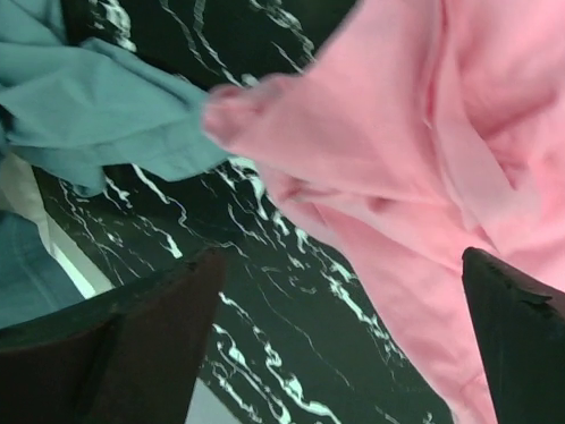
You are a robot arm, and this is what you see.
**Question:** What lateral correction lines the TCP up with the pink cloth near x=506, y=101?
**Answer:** right by 78 mm

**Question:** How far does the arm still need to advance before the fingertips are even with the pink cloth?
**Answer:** approx. 93 mm

